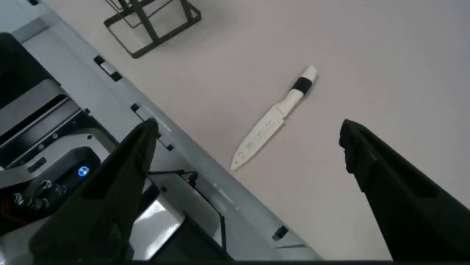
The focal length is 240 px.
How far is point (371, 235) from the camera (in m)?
0.25
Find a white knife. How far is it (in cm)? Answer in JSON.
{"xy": [275, 121], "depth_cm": 30.2}
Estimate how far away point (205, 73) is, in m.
0.36
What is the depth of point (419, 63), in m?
0.31
